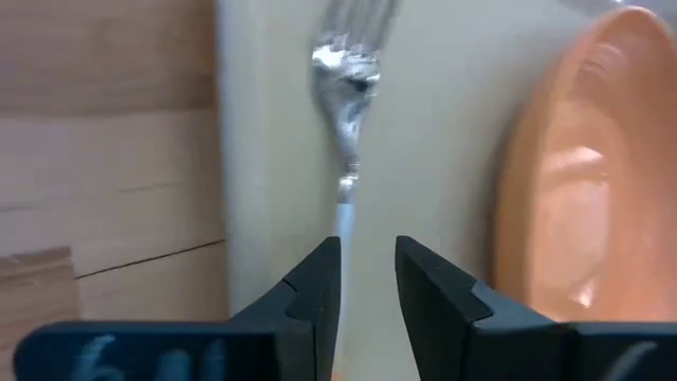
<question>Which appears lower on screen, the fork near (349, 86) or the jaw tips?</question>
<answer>The jaw tips.</answer>
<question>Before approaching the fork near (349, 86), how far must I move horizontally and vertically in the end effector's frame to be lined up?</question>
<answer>Left 0.7 cm and up 4.9 cm.</answer>
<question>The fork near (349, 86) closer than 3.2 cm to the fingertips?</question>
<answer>No.</answer>
